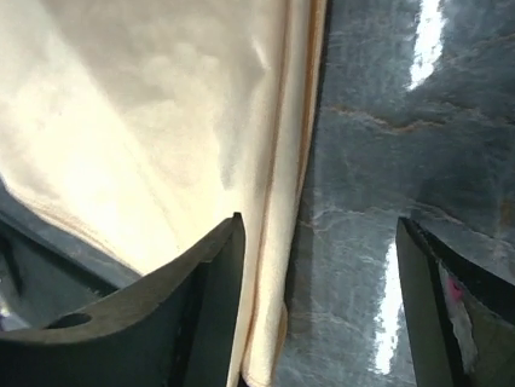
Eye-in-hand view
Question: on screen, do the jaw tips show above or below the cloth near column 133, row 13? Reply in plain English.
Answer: In the photo, the jaw tips are below the cloth near column 133, row 13.

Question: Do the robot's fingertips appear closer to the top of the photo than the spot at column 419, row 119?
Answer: No.

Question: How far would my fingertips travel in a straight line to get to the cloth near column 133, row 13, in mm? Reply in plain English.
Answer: Measured from the fingertips, the cloth is 116 mm away.

